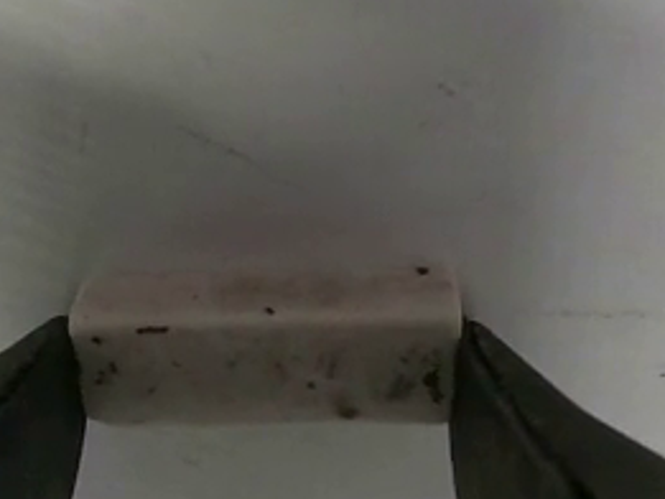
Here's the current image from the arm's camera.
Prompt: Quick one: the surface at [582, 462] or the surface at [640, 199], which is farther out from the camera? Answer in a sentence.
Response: Between the surface at [640, 199] and the surface at [582, 462], the object deeper in the scene is the surface at [640, 199].

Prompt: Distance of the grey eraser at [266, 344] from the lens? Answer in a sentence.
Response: The grey eraser at [266, 344] appears at a camera distance of 5.3 inches.

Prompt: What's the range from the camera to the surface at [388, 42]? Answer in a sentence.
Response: From the lens, the surface at [388, 42] is about 4.8 inches away.

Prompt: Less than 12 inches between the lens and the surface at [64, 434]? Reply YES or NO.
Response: YES

